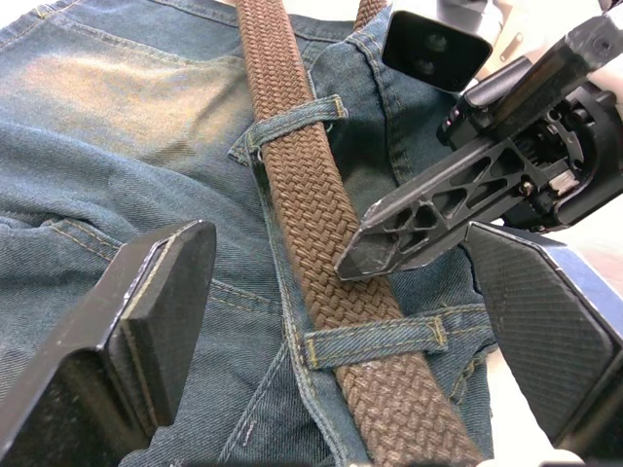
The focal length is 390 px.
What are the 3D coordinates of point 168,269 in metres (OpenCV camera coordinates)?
(-0.025, 0.007, 0.067)

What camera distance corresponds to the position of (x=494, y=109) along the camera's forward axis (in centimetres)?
13.6

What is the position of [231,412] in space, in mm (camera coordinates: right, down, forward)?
(-31, 70, 149)

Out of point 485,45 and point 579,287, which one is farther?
point 485,45

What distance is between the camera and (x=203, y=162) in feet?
0.664

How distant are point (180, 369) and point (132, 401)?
0.036 ft

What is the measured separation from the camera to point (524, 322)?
77 mm

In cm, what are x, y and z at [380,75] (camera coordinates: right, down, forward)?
(3.3, -7.5, 18.3)

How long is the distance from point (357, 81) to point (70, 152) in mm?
142

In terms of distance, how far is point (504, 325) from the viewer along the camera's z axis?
0.278 ft

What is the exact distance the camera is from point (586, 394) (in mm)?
61

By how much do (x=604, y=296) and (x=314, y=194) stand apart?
0.380 feet

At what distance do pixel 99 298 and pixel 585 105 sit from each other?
0.158 m

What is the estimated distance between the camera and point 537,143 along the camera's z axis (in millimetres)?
141

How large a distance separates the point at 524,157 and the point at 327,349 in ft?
0.325

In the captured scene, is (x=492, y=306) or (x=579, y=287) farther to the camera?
(x=492, y=306)

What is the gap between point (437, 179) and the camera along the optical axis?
133mm

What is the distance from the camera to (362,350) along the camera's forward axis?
13.7cm

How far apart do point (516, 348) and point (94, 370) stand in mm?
79

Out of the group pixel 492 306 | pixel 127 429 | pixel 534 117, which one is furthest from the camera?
pixel 534 117

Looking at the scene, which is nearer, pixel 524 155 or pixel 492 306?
pixel 492 306

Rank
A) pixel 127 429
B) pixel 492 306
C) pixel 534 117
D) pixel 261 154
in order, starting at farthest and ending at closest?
pixel 261 154 → pixel 534 117 → pixel 492 306 → pixel 127 429

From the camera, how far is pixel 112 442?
0.061 metres
